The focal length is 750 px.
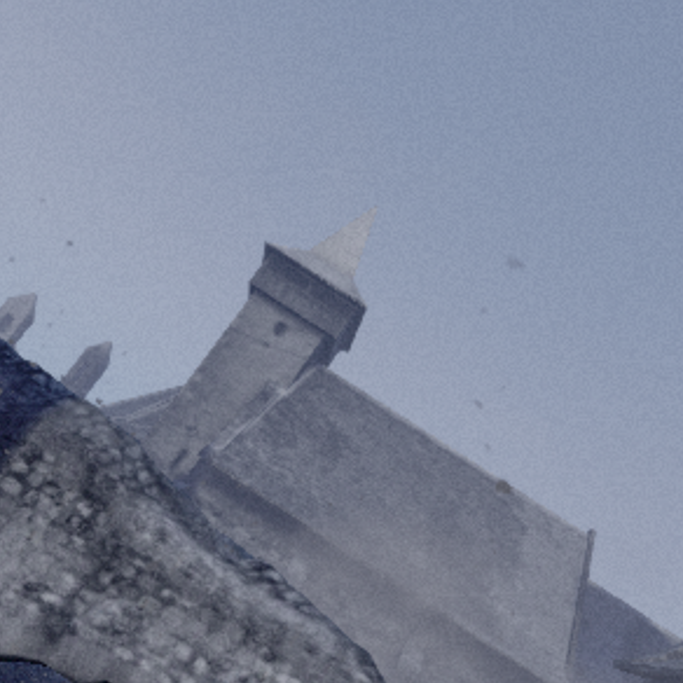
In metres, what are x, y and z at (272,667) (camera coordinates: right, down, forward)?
(-0.43, 2.02, 4.31)

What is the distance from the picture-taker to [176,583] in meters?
4.50

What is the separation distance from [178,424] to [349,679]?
22.4 m

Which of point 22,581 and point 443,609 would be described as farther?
point 443,609

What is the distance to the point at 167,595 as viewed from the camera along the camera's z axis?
14.7 feet

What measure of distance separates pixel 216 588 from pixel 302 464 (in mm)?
20244

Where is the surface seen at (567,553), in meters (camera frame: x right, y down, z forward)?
(8.30, 7.94, 26.67)

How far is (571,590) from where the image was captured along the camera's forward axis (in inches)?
992

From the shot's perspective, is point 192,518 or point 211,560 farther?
point 192,518

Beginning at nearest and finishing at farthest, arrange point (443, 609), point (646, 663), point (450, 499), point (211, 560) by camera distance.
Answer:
point (211, 560) → point (646, 663) → point (443, 609) → point (450, 499)

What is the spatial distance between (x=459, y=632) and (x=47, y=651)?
1997cm

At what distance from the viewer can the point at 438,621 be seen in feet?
72.6

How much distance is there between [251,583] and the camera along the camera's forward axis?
4.70 metres

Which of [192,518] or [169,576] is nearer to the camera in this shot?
[169,576]

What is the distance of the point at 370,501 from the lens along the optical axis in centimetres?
2453

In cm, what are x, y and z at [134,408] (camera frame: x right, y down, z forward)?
(-870, 303, 3125)

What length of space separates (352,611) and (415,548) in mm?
3104

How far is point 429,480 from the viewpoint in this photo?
26.7 m

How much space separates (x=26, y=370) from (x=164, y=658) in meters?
2.28

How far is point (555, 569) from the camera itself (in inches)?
1012

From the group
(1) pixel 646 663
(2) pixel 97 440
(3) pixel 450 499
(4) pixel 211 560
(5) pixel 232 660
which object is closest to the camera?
(5) pixel 232 660

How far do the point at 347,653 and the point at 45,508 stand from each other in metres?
2.14

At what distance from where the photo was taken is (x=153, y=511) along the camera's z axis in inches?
188
